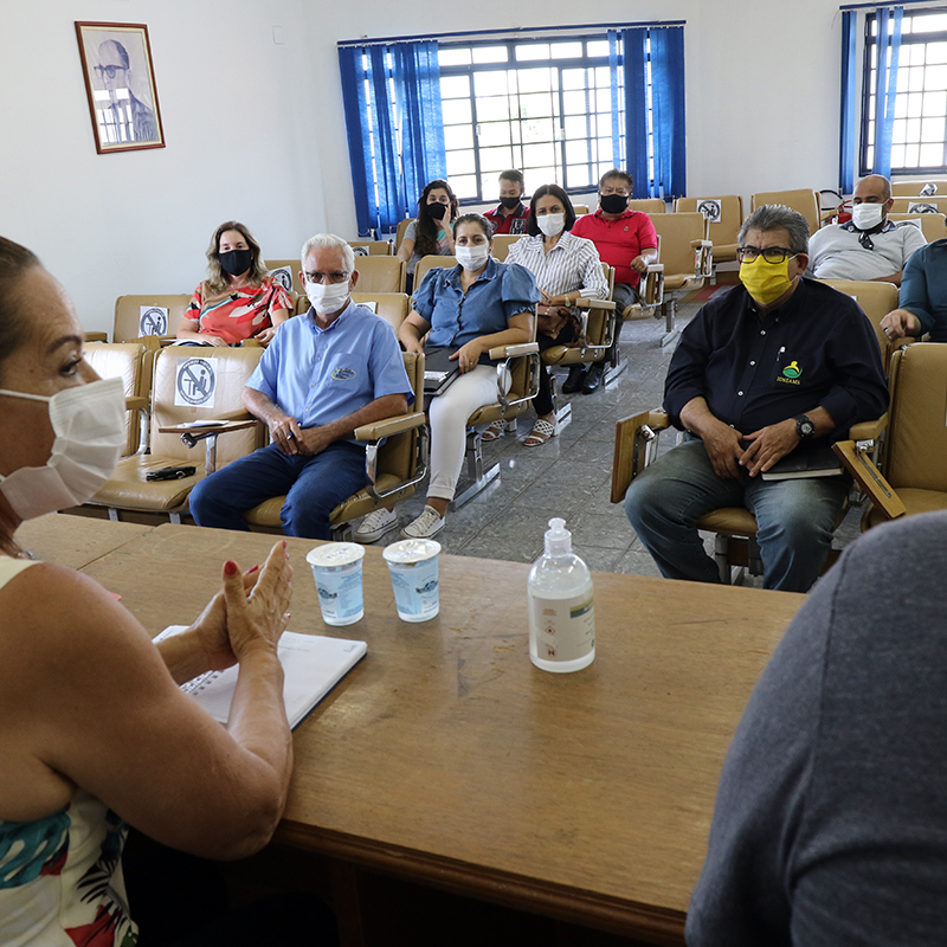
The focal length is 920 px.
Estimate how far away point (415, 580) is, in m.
1.481
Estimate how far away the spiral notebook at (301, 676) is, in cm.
133.5
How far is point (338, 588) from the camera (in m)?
1.497
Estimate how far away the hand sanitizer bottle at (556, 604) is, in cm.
129.5
